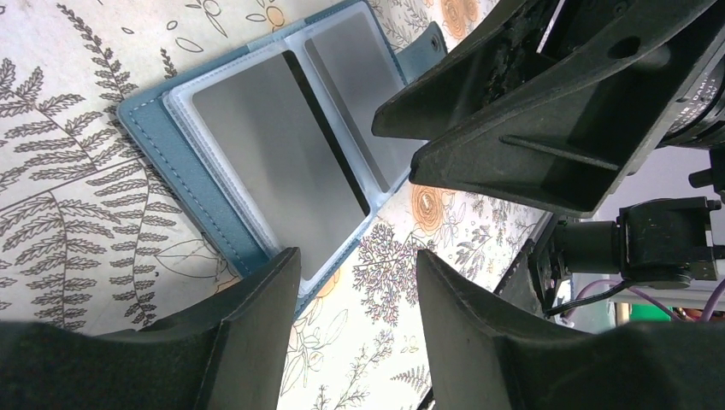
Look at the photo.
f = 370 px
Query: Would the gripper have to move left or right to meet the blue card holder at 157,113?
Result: left
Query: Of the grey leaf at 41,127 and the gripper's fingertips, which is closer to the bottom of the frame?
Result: the gripper's fingertips
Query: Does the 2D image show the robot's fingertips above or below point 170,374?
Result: above
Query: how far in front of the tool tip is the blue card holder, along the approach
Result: about 19 mm
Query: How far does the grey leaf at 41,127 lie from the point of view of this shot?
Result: about 103 mm
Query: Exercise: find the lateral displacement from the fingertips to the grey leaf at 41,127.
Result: left: 89 mm
